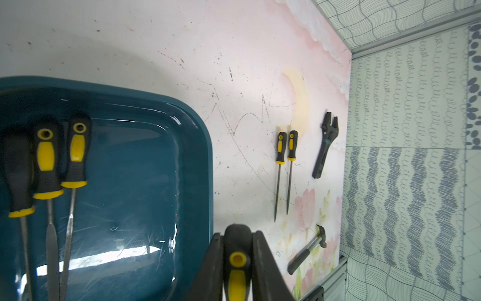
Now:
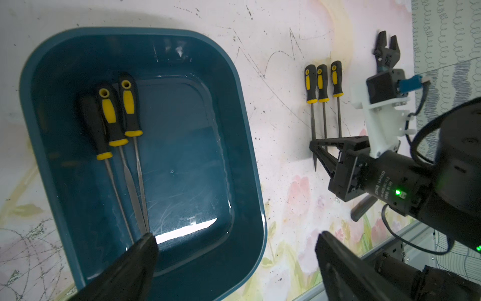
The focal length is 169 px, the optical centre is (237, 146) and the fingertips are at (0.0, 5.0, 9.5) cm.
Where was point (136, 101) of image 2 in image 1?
[88, 147]
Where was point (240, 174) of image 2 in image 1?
[193, 236]
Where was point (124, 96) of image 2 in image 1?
[73, 141]
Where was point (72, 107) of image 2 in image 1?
out of view
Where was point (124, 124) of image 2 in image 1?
[63, 170]
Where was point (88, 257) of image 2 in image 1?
out of view
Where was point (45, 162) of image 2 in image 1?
out of view
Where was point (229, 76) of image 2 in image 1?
[201, 139]
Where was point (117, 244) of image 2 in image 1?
out of view
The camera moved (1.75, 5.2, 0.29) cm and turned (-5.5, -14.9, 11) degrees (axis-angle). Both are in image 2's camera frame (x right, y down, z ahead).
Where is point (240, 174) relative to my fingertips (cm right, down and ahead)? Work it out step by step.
Same point in image 1: (193, 236)
Lens distortion: small, but non-square pixels can throw off triangulation
Depth: about 21.0 cm
Right of the camera: about 0.5 cm
Down from the camera: about 3.3 cm
From the fingertips = (right, down, depth) - fingertips = (0.5, 3.3, 21.0) - (0.0, 5.0, 9.5) = (0.5, -1.7, 11.5) cm
If I closed now, would that point be between the fingertips? no
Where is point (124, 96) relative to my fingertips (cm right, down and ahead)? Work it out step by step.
Same point in image 1: (73, 141)
Lens distortion: small
Corrected for the turn = (73, 141) rotated by (5.5, 14.9, -11) degrees = (143, 149)
Disparity in y = 149 - 96 = 53 px
Pixels from centre = 149 - 146 = 3 px
Depth = (focal length * move down - pixels from centre * move ahead) / disparity = (169 * 5.2 - 3 * 0.29) / 53 = (878.8 - 0.87) / 53 = 877.93 / 53 = 16.6 cm
Right of the camera: about -11.1 cm
Down from the camera: about -4.6 cm
From the fingertips = (right, down, depth) - fingertips = (-11.1, -4.6, 16.6) - (0.0, 5.0, 9.5) = (-11.1, -9.6, 7.1) cm
If I closed now, would that point be between the fingertips? no
